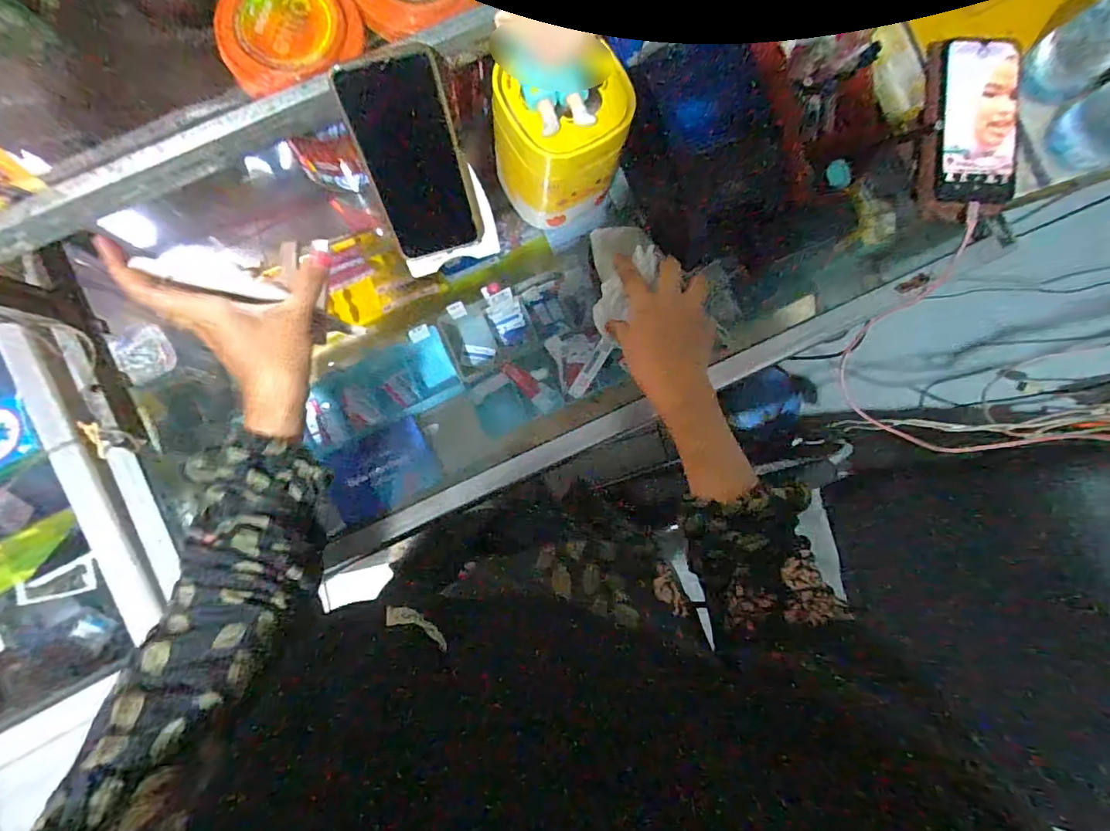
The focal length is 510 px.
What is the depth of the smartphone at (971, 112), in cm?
50.2
